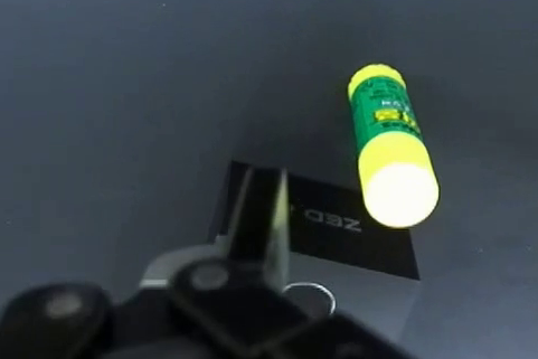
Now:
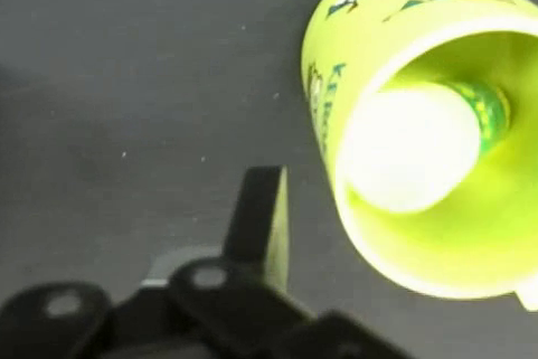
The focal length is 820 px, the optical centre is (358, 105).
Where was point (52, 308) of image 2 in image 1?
on the gripper
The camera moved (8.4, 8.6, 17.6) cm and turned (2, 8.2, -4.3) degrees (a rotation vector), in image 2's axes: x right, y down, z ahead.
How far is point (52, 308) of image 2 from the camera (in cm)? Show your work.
In image 1: it moves with the camera, so can't triangulate
Estimated depth ≈ 10.5 cm
